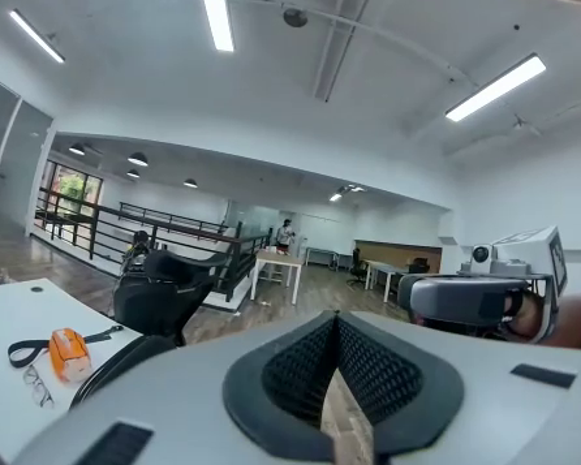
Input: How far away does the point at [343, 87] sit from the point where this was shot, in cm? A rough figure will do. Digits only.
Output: 232
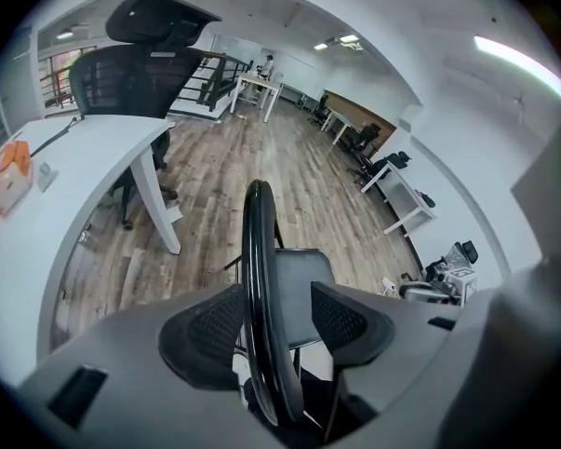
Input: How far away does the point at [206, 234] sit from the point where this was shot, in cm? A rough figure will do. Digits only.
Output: 89
